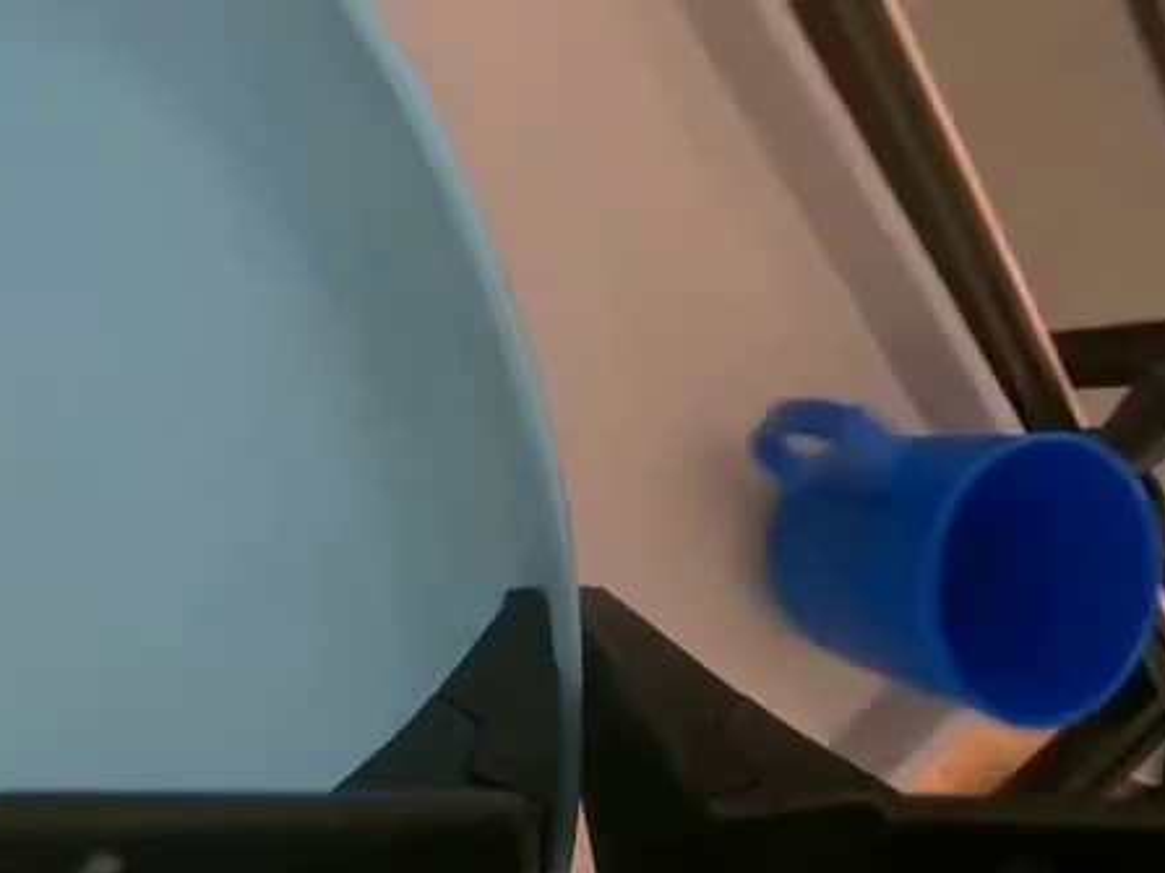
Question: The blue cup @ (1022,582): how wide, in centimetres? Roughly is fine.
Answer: 8 cm

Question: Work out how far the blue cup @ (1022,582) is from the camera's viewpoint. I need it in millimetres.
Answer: 268 mm

